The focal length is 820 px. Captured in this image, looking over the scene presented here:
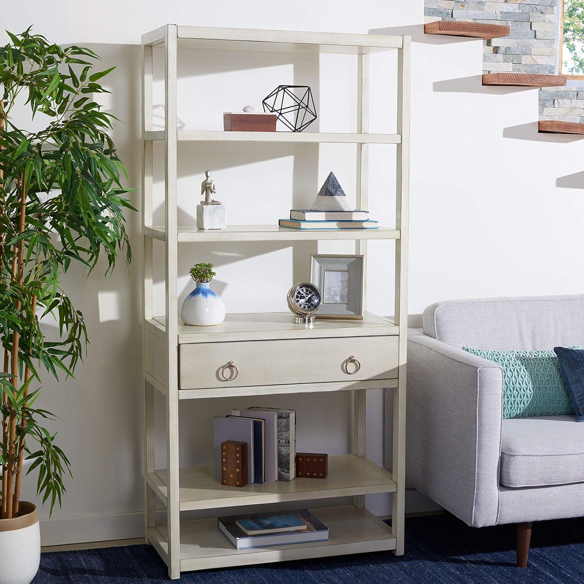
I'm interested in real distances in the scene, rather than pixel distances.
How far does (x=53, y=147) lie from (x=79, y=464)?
1.12 metres

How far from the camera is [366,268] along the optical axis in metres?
3.13

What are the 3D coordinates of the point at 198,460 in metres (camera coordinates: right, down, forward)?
(-0.35, 0.62, 3.04)

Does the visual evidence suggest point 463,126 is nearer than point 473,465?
No

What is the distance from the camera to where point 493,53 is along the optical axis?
10.9 feet

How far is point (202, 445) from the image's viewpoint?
9.98ft

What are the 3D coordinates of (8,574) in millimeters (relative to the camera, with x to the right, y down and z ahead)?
(-842, 837, 2430)

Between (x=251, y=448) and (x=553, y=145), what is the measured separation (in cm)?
177

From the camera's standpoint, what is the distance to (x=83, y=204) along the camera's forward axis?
7.46 feet

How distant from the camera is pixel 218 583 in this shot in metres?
2.59

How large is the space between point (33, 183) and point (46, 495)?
96cm

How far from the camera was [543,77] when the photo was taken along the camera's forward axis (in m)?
3.24

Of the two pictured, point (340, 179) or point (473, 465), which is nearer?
point (473, 465)

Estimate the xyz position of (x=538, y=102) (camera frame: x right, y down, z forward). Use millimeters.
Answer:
(1013, -779, 3366)

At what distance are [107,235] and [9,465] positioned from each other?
0.75 meters

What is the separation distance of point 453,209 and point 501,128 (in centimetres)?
39

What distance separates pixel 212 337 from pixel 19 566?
89 cm

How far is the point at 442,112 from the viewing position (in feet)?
10.5

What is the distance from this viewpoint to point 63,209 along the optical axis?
2398mm

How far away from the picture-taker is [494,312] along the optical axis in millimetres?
3120
